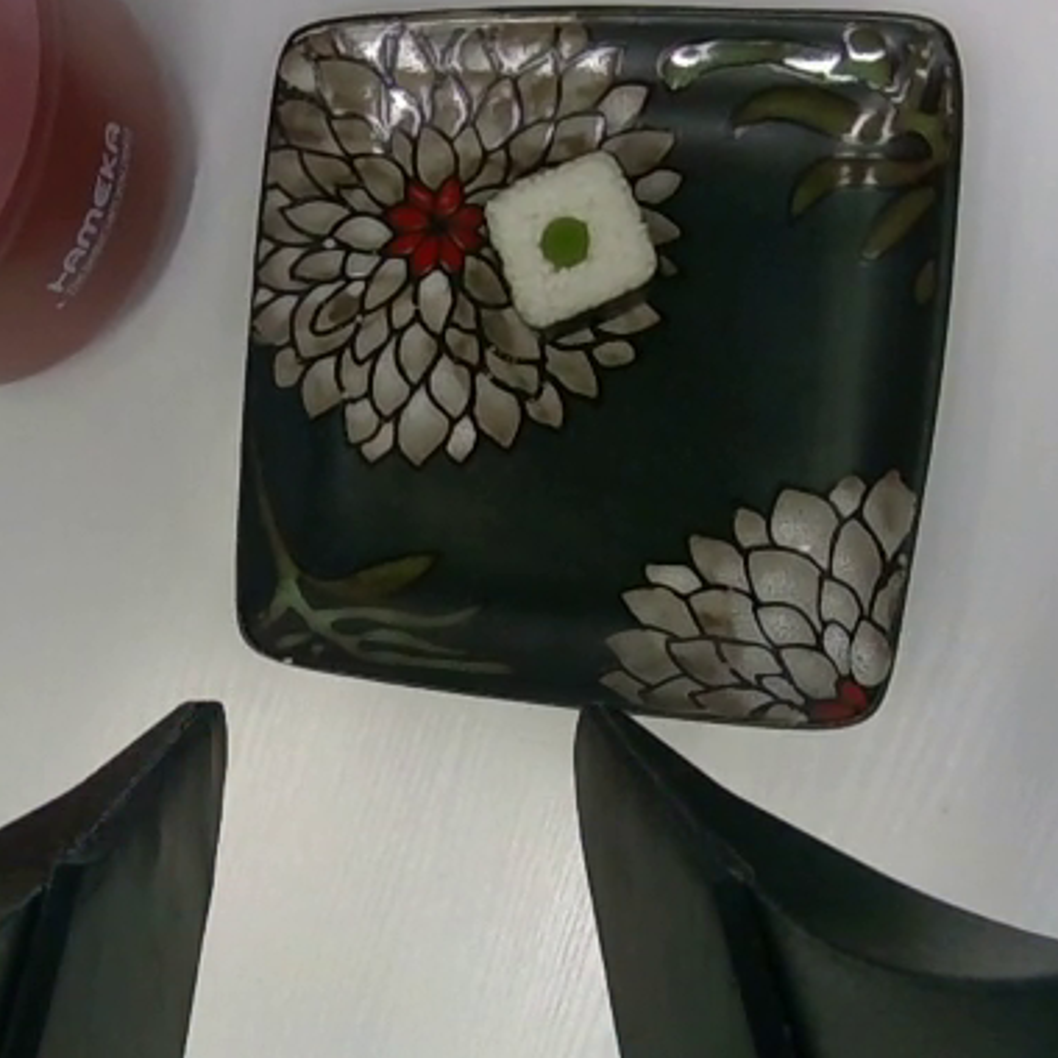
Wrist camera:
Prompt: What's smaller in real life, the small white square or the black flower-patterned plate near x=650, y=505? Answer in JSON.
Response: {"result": "small white square"}

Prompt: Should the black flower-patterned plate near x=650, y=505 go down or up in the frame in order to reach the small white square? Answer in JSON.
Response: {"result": "up"}

